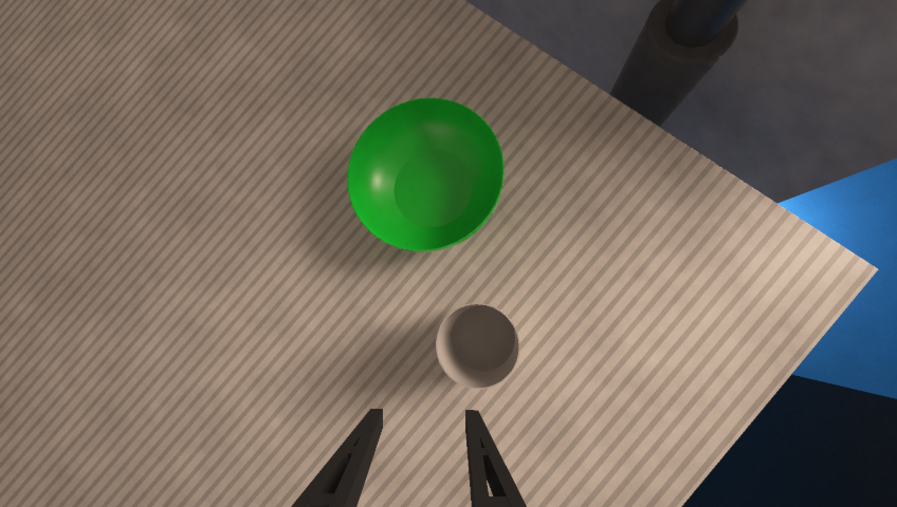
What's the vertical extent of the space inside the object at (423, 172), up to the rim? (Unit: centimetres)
~5.2 centimetres.

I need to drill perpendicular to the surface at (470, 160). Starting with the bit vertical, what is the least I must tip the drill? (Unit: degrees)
~31 deg.

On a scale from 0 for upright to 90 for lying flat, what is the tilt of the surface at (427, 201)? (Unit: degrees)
~90 deg.

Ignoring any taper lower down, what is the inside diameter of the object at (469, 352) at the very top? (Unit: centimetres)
~6.9 centimetres.

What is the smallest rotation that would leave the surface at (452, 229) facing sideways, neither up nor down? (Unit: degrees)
~56 deg.

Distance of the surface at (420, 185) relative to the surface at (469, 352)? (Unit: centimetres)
~19.5 centimetres.

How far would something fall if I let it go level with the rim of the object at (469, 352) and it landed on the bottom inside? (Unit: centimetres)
~8.1 centimetres.

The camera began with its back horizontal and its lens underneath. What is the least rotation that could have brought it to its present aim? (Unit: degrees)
~12 deg.

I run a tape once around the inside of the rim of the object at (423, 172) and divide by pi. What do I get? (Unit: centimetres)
~16.0 centimetres.

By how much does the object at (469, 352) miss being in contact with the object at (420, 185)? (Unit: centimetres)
~6.0 centimetres.

